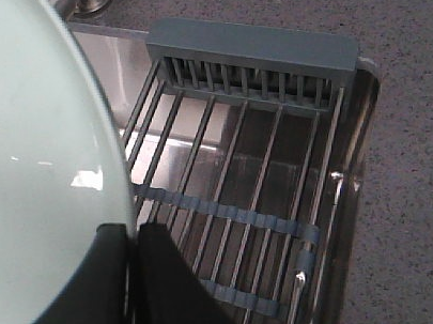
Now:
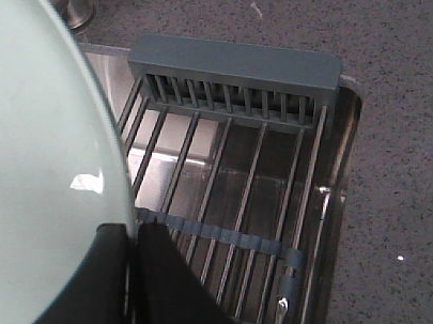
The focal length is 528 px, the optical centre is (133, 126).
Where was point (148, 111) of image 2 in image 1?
[163, 96]
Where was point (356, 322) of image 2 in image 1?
[374, 294]
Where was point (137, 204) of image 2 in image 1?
[153, 187]
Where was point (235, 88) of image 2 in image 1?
[252, 70]
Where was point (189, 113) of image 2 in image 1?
[205, 97]
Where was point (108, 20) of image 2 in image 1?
[126, 4]
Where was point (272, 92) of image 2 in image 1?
[288, 74]
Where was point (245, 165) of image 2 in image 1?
[260, 149]
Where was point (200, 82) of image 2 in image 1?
[217, 65]
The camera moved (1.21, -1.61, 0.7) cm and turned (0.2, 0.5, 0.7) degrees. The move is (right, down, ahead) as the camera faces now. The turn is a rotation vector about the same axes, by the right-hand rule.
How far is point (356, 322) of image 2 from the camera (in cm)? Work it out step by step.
In image 1: (374, 294)
Lens distortion: small
Without the rotation = (374, 294) rotated by (-0.2, -0.5, -0.7) degrees = (371, 292)
Shift in y = 292 − 322 = -30 px
Pixels from centre = 292 − 126 = 166 px
Depth = (focal length × move down − pixels from centre × move ahead) / shift = (528 × (-1.61) − 166 × 0.7) / (-30) = (-850.08 − 116.2) / (-30) = -966.28 / (-30) = 32.2 cm
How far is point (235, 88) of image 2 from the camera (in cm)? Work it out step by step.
In image 1: (252, 70)
Lens distortion: small
Without the rotation = (252, 70) rotated by (-0.2, -0.5, -0.7) degrees = (246, 71)
Shift in y = 71 − 88 = -17 px
Pixels from centre = 71 − 126 = -55 px
Depth = (focal length × move down − pixels from centre × move ahead) / shift = (528 × (-1.61) − (-55) × 0.7) / (-17) = (-850.08 − (-38.5)) / (-17) = -811.58 / (-17) = 47.7 cm
